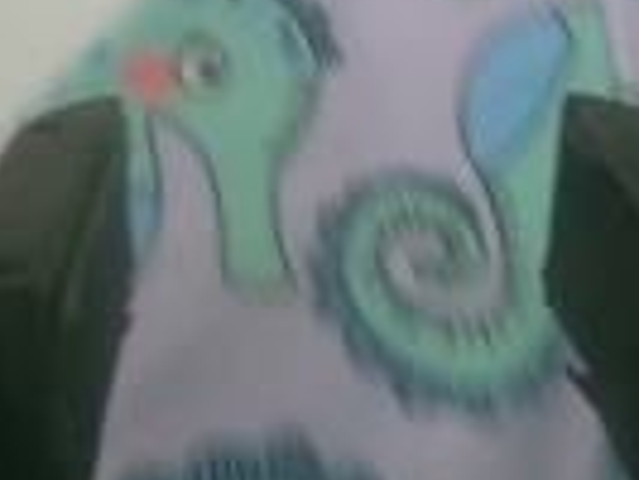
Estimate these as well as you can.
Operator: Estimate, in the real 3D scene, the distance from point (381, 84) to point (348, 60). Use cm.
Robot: A string stretched from point (381, 84) to point (348, 60) would measure 0.7 centimeters.
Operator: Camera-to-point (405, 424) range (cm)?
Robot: Measured from the camera, point (405, 424) is 15.0 centimeters away.
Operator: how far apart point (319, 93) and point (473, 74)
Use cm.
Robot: The actual distance between point (319, 93) and point (473, 74) is close to 2.8 centimeters.
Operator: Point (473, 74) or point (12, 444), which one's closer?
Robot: In the comparison between point (12, 444) and point (473, 74), the closer to the camera is point (12, 444).
